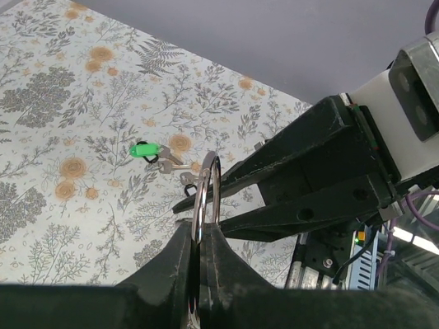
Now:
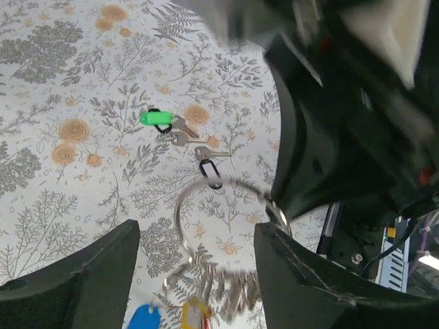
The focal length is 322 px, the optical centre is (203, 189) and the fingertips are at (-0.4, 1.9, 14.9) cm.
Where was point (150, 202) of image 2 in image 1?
[142, 227]
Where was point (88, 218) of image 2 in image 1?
[90, 246]
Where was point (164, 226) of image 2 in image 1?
[156, 247]
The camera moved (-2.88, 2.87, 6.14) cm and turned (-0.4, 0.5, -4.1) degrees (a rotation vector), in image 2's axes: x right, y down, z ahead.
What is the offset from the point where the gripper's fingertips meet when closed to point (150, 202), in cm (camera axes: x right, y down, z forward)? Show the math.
Same point in image 1: (142, 227)
Lens distortion: small
Without the rotation = (142, 227) rotated by (0.4, -0.5, 4.1) degrees = (137, 220)
Shift in y = 220 - 202 = 18 px
Pixels from centre = 220 - 189 = 31 px
Depth = (focal length · move down - pixels from centre · move ahead) / shift = (322 · 2.87 - 31 · 6.14) / 18 = (924.14 - 190.34) / 18 = 733.8 / 18 = 40.8 cm
Right of the camera = (x - centre x) · depth / focal length = (150 - 203) · 40.8 / 322 = -6.7 cm
Down from the camera = (y - centre y) · depth / focal length = (202 - 189) · 40.8 / 322 = 1.6 cm
From the fingertips = (right, down, depth) - fingertips = (-6.7, 1.6, 40.8) - (-0.4, 1.9, 14.9) = (-6.3, -0.3, 25.9) cm
Would closing now pinch that exact spot? no
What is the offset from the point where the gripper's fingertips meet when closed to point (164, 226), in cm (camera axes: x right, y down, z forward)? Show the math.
Same point in image 1: (156, 247)
Lens distortion: small
Without the rotation = (156, 247) rotated by (0.4, -0.5, 4.1) degrees = (149, 241)
Shift in x = 149 - 164 = -15 px
Pixels from centre = 149 - 203 = -54 px
Depth = (focal length · move right - pixels from centre · move ahead) / shift = (322 · (-2.88) - (-54) · 6.14) / (-15) = (-927.36 - (-331.56)) / (-15) = -595.8 / (-15) = 39.7 cm
Right of the camera = (x - centre x) · depth / focal length = (164 - 203) · 39.7 / 322 = -4.8 cm
Down from the camera = (y - centre y) · depth / focal length = (226 - 189) · 39.7 / 322 = 4.6 cm
From the fingertips = (right, down, depth) - fingertips = (-4.8, 4.6, 39.7) - (-0.4, 1.9, 14.9) = (-4.4, 2.7, 24.8) cm
Would closing now pinch that exact spot? no
